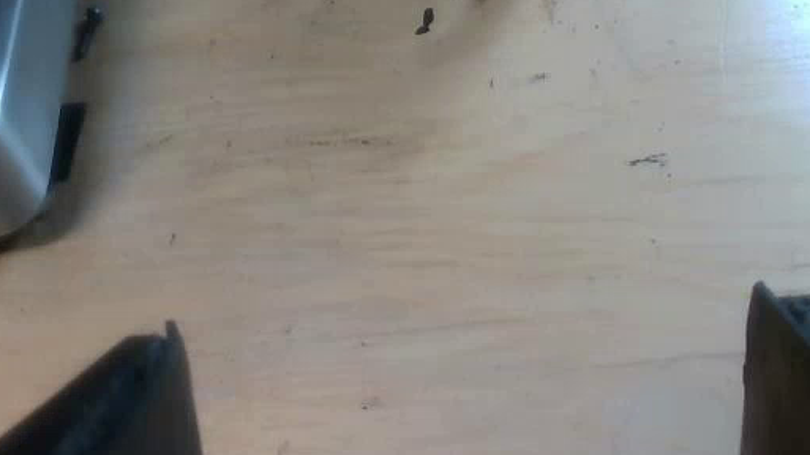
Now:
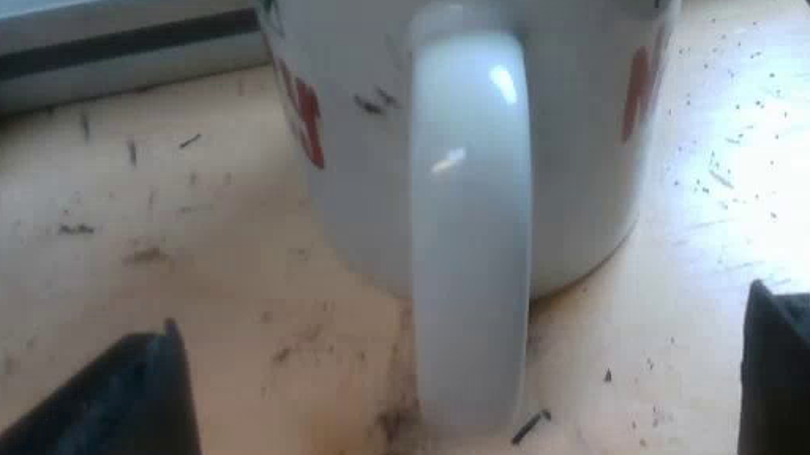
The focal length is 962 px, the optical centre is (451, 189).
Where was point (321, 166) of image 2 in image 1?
out of view
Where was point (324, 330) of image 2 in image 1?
out of view
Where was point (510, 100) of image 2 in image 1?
out of view
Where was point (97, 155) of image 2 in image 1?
out of view
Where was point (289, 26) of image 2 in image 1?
out of view
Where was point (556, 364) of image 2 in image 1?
out of view
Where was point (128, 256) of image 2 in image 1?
out of view
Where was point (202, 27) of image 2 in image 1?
out of view
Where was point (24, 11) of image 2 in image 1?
out of view
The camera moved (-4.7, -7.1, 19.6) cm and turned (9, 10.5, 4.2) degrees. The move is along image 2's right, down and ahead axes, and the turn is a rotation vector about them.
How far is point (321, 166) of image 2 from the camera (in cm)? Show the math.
Match in image 1: out of view, so can't triangulate
Depth: about 18.1 cm
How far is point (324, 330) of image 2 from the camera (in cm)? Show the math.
Match in image 1: out of view, so can't triangulate
Depth: about 20.4 cm
